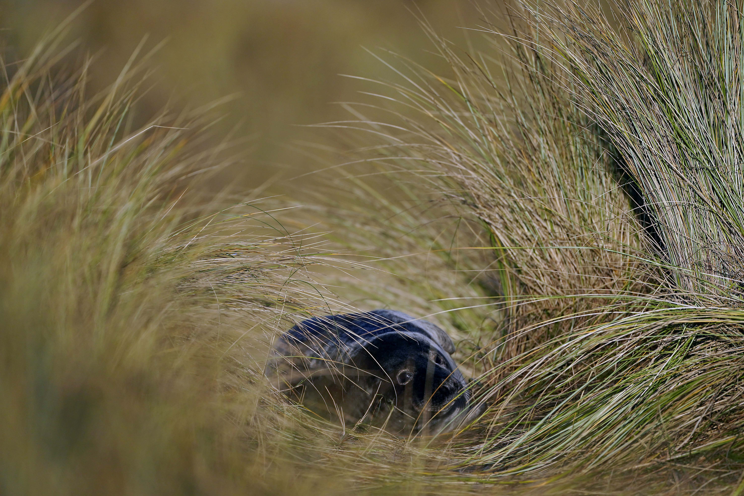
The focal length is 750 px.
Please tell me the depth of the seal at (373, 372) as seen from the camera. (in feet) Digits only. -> 5.9
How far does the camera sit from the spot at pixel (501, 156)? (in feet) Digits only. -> 7.2
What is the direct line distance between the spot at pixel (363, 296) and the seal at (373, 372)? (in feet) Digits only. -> 2.7
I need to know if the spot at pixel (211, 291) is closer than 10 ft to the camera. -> Yes.
